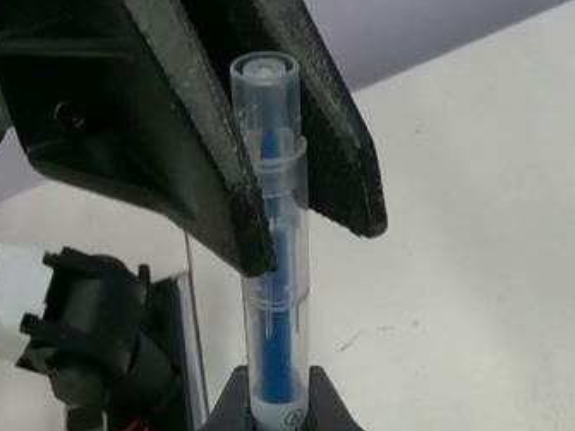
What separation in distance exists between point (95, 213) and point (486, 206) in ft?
1.251

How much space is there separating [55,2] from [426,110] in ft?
1.725

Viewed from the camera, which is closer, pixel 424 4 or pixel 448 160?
pixel 448 160

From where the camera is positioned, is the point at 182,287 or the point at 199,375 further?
the point at 182,287

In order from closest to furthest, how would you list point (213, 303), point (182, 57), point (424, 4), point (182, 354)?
point (182, 57) < point (182, 354) < point (213, 303) < point (424, 4)

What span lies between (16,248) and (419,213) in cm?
30.6

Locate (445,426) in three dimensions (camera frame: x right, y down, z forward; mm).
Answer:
(105, 140, 436)

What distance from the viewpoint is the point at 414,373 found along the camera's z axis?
0.468m

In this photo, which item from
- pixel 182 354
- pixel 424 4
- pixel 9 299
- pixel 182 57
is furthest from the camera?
pixel 424 4

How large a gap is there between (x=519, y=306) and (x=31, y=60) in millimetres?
413

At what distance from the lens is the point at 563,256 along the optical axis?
18.96 inches

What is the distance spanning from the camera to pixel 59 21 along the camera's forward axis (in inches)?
4.87

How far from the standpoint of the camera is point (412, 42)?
691 mm

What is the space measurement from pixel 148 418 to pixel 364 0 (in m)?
0.423

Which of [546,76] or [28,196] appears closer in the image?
[546,76]

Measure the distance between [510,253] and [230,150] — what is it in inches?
17.43

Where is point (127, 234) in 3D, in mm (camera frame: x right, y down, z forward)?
(-153, 19, 650)

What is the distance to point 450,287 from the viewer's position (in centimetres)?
50.0

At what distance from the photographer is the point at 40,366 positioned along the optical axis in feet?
1.397

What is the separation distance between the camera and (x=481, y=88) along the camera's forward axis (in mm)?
611

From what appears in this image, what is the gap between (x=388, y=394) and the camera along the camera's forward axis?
46.6 centimetres

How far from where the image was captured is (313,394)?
12.4 cm

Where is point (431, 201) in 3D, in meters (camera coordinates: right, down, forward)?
(0.118, -0.010, 0.555)
